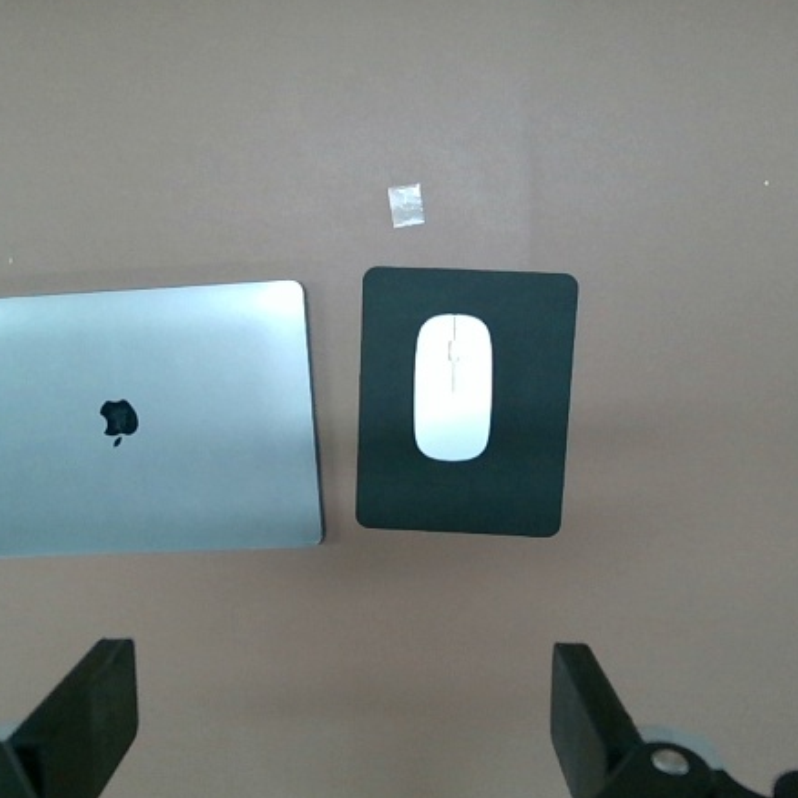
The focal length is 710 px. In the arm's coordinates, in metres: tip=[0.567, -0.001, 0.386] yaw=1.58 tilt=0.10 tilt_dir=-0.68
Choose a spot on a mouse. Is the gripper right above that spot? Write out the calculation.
Mouse: at (450, 387)
Where the gripper would land: (411, 386)
Gap right in the picture ~ 0.031 m
Gap up in the picture ~ 0.000 m
Picture right, in the arm's axes = (cos(yaw), sin(yaw)) = (cos(1.58), sin(1.58)) = (-0.009, 1.000)
Picture up, in the arm's axes = (-sin(yaw), cos(yaw)) = (-1.000, -0.009)
Move = gap right * picture right + gap up * picture up = 0.031 * (-0.009, 1.000) + 0.000 * (-1.000, -0.009) = (0.000, 0.031) m
Goal = tip + move = (0.567, -0.001) + (0.000, 0.031) = (0.567, 0.030) m
Distance to move = sqrt(0.000**2 + 0.031**2) = 0.031 m
Lined up (within 0.02 m)? 0.031 >= 0.02, so no
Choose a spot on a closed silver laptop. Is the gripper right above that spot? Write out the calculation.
Closed silver laptop: at (126, 416)
Where the gripper would land: (411, 386)
Gap right in the picture ~ -0.226 m
Gap up in the picture ~ -0.020 m
Picture right, in the arm's axes = (cos(yaw), sin(yaw)) = (cos(1.58), sin(1.58)) = (-0.009, 1.000)
Picture up, in the arm's axes = (-sin(yaw), cos(yaw)) = (-1.000, -0.009)
Move = gap right * picture right + gap up * picture up = -0.226 * (-0.009, 1.000) + (-0.020) * (-1.000, -0.009) = (0.022, -0.226) m
Goal = tip + move = (0.567, -0.001) + (0.022, -0.226) = (0.589, -0.227) m
Distance to move = sqrt(0.022**2 + (-0.226)**2) = 0.227 m
Lined up (within 0.02 m)? 0.227 >= 0.02, so no
